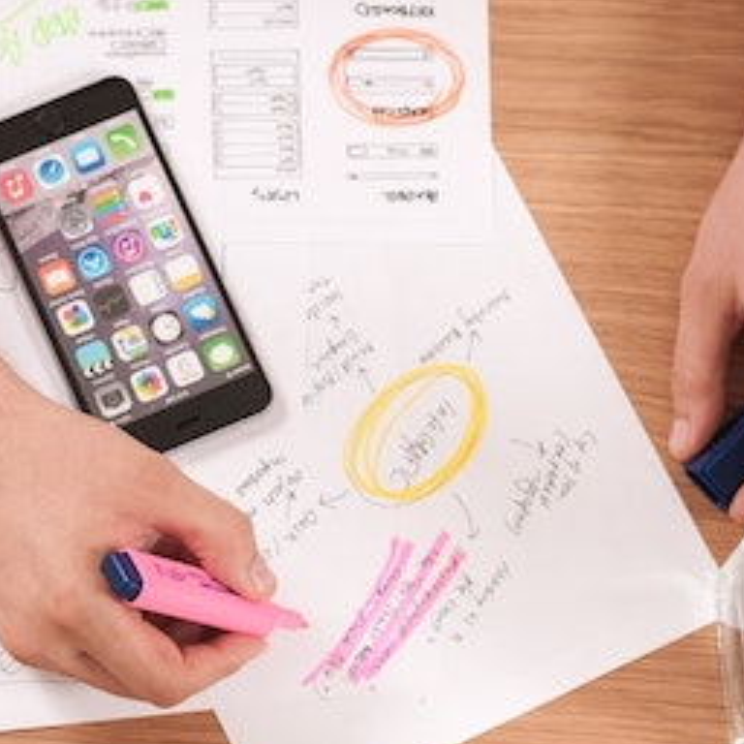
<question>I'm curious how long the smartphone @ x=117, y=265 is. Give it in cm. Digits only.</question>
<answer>14.5</answer>
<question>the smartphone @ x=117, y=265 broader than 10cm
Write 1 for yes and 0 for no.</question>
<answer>0</answer>
